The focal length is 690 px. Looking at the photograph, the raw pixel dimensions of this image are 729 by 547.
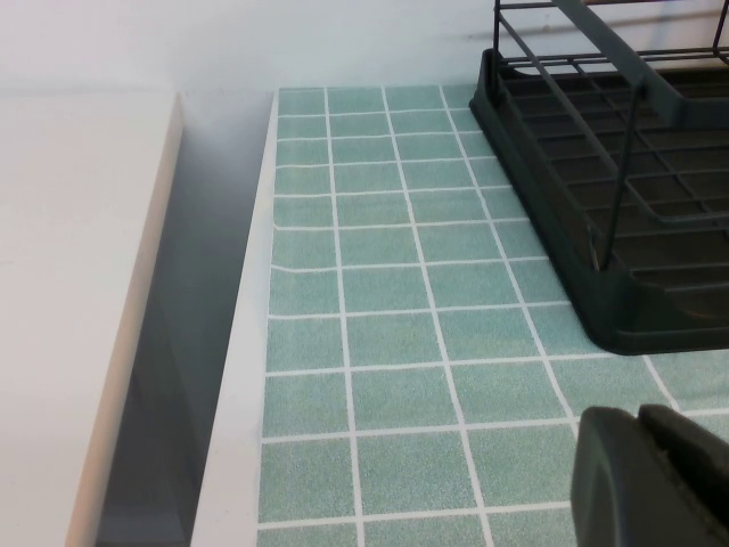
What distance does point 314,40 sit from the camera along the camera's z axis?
23.36 inches

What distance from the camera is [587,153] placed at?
49.5 centimetres

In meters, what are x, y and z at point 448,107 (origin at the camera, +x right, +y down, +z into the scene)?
(0.069, -0.149, 0.596)

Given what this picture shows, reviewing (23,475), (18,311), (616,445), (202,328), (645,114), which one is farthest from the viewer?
(202,328)

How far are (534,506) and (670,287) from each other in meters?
0.13

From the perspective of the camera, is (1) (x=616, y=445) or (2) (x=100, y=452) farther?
(2) (x=100, y=452)

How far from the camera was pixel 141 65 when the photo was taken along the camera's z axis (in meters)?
0.60

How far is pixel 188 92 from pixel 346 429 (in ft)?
1.33

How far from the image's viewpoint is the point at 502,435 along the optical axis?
1.047 ft

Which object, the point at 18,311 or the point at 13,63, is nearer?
the point at 18,311

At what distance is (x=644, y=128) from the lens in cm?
52.7

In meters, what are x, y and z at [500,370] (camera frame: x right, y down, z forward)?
(0.067, 0.046, 0.352)

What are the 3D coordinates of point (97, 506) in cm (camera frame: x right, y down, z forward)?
(-12.7, 10.6, 32.9)

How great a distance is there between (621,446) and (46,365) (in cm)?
33.9

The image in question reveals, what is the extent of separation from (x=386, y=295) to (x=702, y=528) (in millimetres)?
323

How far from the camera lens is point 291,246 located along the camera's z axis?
0.44m

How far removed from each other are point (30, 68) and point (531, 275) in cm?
46.6

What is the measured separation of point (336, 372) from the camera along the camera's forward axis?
0.35 metres

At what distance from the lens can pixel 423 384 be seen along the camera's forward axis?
1.130ft

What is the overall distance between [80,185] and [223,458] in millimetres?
283

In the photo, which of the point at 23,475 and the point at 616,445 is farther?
the point at 23,475

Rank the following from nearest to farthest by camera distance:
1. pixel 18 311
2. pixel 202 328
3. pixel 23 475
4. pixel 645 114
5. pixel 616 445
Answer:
pixel 616 445, pixel 23 475, pixel 18 311, pixel 645 114, pixel 202 328

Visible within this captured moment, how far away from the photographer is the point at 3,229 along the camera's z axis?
460 millimetres
